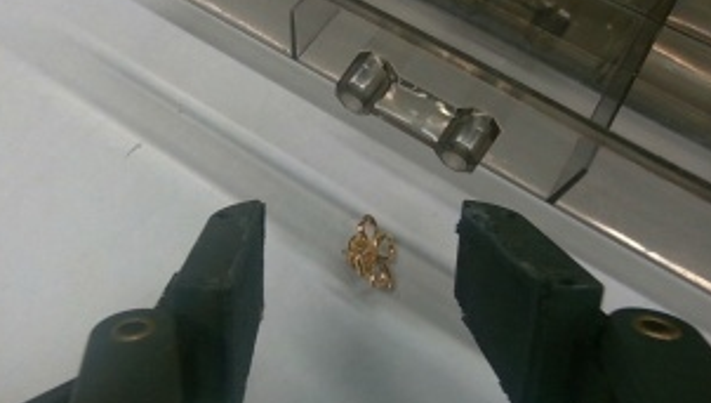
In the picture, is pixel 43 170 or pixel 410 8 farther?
pixel 410 8

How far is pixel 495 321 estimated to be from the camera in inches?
3.29

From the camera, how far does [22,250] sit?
0.437 feet

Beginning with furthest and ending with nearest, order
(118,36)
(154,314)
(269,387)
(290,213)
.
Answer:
(118,36) > (290,213) > (269,387) > (154,314)

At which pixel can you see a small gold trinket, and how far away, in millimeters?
[370,250], 135 millimeters

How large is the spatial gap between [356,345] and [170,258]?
5.6 cm

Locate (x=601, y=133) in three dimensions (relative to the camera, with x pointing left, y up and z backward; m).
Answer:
(-0.044, 0.012, -0.095)

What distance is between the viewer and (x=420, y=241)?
148 mm

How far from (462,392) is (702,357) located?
74mm

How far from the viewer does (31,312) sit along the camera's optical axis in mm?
126

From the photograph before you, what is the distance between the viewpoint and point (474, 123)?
107 mm

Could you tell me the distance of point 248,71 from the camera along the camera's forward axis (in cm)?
16.8

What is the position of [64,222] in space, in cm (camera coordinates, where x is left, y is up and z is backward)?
(8.2, -0.6, -13.8)

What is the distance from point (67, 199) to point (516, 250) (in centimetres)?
12.4

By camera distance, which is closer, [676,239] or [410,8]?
[676,239]

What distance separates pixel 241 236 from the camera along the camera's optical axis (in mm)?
83

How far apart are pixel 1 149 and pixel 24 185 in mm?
15

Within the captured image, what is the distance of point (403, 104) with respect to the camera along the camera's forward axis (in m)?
0.110
